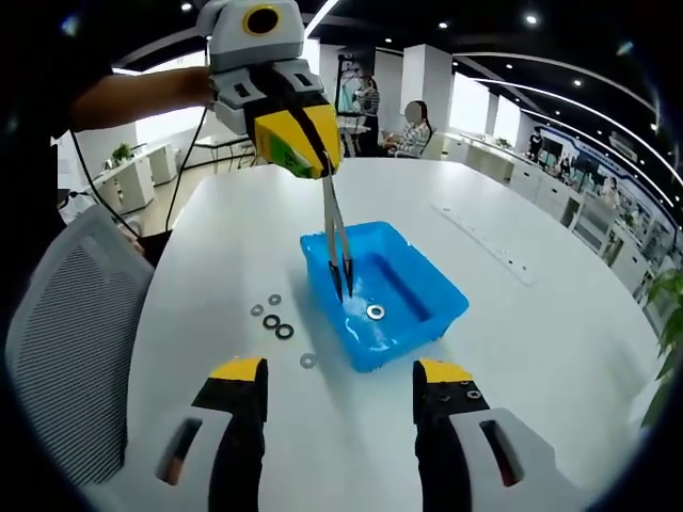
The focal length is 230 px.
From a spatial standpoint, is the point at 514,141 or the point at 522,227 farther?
the point at 514,141

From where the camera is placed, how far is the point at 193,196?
1.668 ft

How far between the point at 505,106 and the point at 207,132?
21.866 ft

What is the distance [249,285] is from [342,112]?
1881 mm

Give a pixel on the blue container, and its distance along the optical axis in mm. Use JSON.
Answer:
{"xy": [400, 346], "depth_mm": 160}

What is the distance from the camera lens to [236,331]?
0.214m

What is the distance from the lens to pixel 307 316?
238 mm

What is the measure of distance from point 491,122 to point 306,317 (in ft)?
20.417

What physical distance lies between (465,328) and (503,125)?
627.7cm

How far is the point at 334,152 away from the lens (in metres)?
0.108

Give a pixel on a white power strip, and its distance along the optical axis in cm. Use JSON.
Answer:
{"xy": [486, 240], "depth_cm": 38.7}

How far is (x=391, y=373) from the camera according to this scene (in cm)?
18.8

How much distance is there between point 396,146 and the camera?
79.95 inches

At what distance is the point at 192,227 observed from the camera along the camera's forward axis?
0.378 metres

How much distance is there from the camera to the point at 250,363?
0.095 metres

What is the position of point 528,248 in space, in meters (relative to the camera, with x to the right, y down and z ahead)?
(0.420, -0.029, 0.382)

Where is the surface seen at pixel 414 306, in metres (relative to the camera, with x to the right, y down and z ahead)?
(0.083, 0.054, 0.251)

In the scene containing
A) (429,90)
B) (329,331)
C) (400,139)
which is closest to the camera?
(329,331)

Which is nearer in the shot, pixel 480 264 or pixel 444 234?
pixel 480 264
